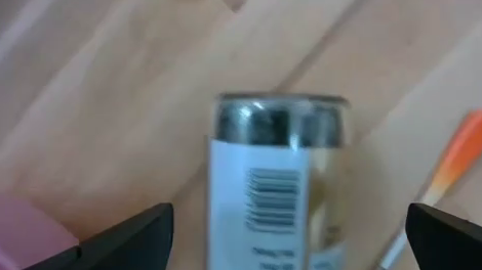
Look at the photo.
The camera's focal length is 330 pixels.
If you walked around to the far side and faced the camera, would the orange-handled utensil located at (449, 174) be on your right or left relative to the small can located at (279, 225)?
Left
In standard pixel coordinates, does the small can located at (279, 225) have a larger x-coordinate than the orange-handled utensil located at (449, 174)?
No
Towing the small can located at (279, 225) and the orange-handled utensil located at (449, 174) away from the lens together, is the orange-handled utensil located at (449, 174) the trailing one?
No
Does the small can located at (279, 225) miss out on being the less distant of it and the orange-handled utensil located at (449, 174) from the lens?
No
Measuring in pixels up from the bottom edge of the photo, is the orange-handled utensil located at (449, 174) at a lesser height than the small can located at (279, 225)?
No
